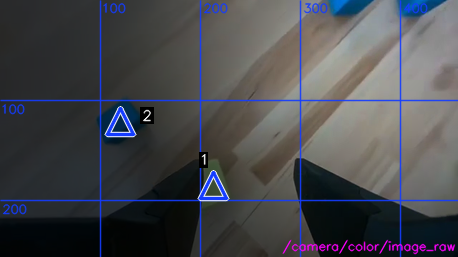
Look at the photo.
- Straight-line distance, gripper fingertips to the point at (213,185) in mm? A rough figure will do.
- 79 millimeters
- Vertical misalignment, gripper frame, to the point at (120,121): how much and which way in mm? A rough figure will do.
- 3 millimeters up
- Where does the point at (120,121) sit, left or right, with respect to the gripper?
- left
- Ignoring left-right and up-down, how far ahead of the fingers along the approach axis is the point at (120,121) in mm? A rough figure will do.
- 69 millimeters
